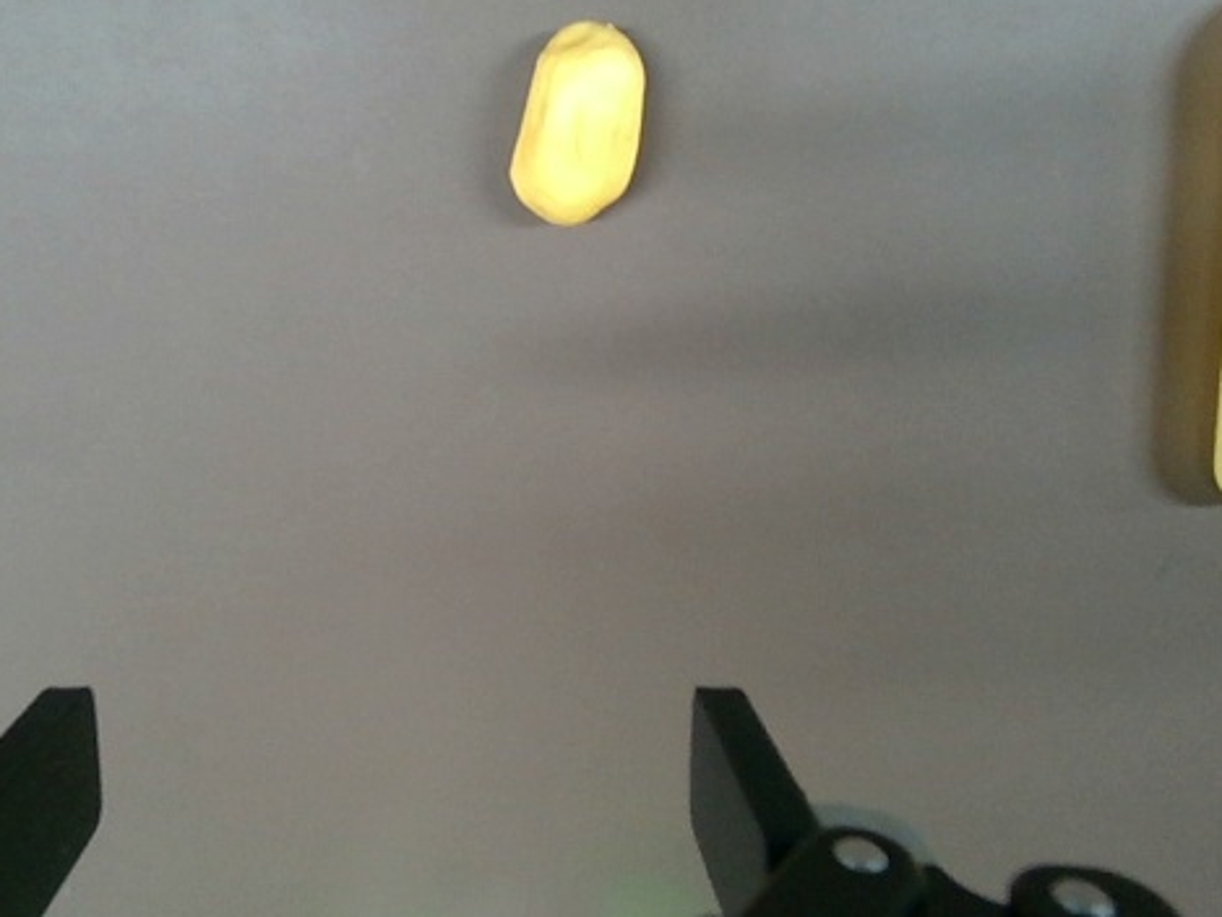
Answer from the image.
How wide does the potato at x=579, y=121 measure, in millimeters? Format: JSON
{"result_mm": 53}

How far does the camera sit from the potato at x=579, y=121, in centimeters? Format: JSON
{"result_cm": 43.2}

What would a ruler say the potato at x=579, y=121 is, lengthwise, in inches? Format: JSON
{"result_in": 3.6}

